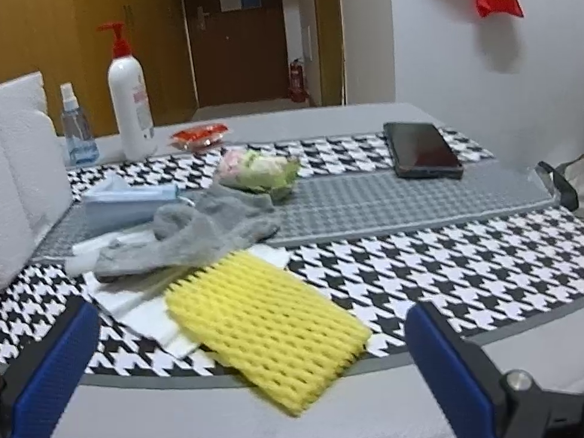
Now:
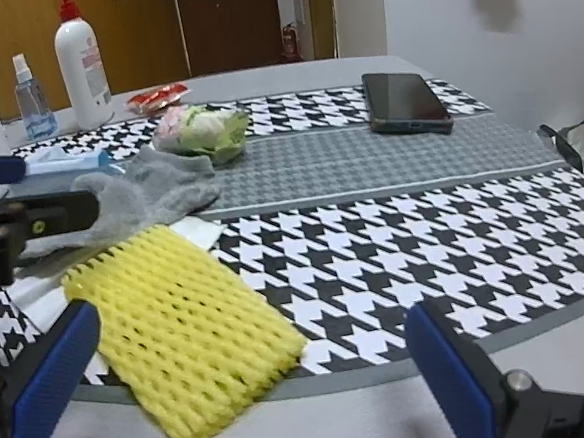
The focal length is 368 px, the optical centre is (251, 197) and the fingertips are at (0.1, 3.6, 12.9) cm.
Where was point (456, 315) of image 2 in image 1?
[471, 315]
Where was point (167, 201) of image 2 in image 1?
[240, 231]
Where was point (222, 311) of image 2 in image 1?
[308, 312]
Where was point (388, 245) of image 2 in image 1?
[418, 267]
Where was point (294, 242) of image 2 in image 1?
[347, 265]
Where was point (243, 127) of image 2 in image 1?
[295, 171]
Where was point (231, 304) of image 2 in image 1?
[315, 308]
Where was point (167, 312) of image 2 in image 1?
[264, 315]
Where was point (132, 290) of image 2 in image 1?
[230, 300]
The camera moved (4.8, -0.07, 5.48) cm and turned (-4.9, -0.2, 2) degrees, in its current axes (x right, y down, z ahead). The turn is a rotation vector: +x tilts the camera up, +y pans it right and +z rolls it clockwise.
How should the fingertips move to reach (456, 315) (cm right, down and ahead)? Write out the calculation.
Same point in image 1: (471, 315)
Lens distortion: too large to triangulate
Estimated depth ≈ 14.1 cm
Right of the camera ≈ 9.2 cm
Down from the camera ≈ 5.3 cm
Offset = (right, down, depth) - fingertips = (9.2, 5.3, 14.1) - (0.1, 3.6, 12.9) = (9.1, 1.7, 1.2) cm
Between the fingers? no
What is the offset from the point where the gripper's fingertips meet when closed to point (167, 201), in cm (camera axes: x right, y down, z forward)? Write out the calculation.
Same point in image 1: (240, 231)
Lens distortion: small
Without the rotation = (240, 231) rotated by (4.9, 0.2, -2) degrees = (242, 200)
Parallax in x = 242 - 167 = 75 px
Pixels from centre = 242 - 251 = -9 px
Depth = (focal length · move right - pixels from centre · move ahead) / parallax = (368 · 4.8 - (-9) · 5.48) / 75 = (1766.4 - (-49.32)) / 75 = 1815.72 / 75 = 24.2 cm
Right of the camera ≈ -5.7 cm
Down from the camera ≈ 0.3 cm
Offset = (right, down, depth) - fingertips = (-5.7, 0.3, 24.2) - (0.1, 3.6, 12.9) = (-5.8, -3.3, 11.3) cm
Between the fingers? no
